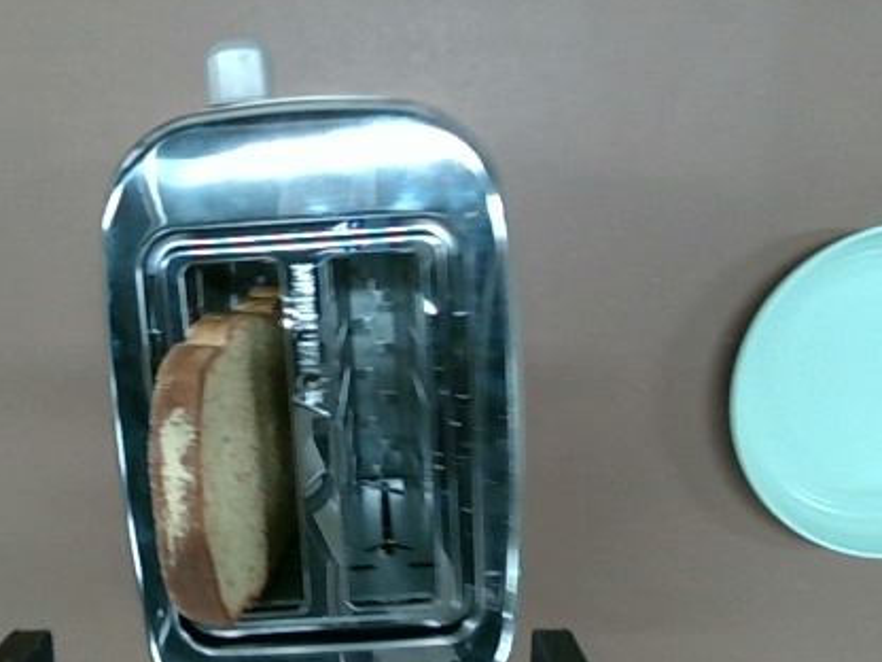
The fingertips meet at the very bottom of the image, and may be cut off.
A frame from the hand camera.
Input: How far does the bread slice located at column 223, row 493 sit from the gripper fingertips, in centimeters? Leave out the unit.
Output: 12.2
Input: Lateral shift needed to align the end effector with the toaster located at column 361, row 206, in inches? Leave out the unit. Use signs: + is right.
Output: 0.6
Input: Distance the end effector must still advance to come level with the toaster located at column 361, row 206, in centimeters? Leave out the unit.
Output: 13.8
